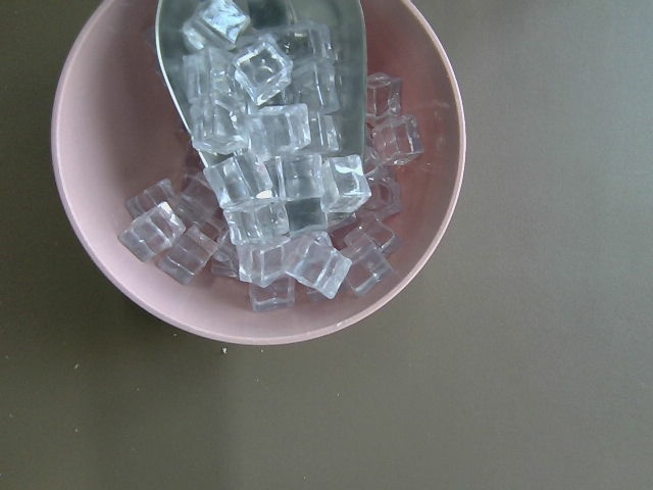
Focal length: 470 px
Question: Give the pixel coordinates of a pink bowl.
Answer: 102,204

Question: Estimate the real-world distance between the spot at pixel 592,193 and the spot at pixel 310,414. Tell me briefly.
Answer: Somewhere around 10.1 in.

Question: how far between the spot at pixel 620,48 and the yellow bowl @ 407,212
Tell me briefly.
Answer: No yellow bowl in view, so I can't say.

